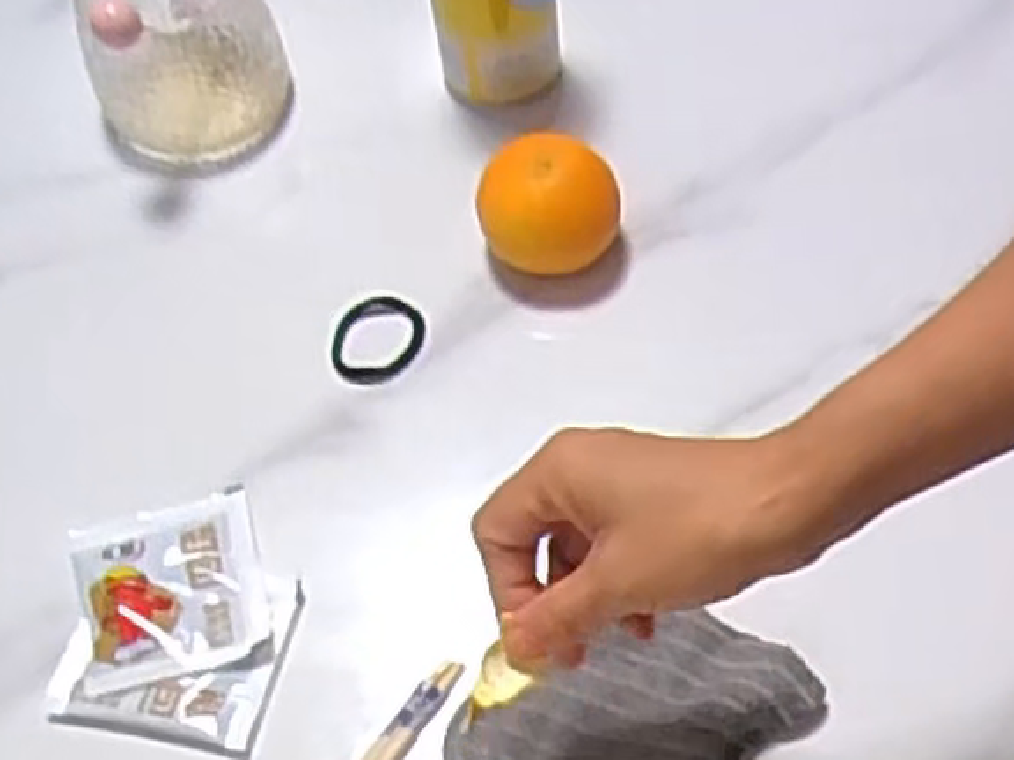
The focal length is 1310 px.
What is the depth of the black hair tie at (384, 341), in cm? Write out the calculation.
Edge pixels: (330, 339), (426, 339)
Real size ≈ 4.7 cm
Size in pixels = 426 - 330 = 96 px
Depth = focal length · real size / size in pixels = 1310 · 4.7 / 96 = 64.1 cm
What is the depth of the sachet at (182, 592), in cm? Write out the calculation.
Edge pixels: (80, 611), (264, 571)
Real size ≈ 8.2 cm
Size in pixels = √((264 - 80)² + (611 - 571)²) = 188 px
Depth = focal length · real size / size in pixels = 1310 · 8.2 / 188 = 57.1 cm
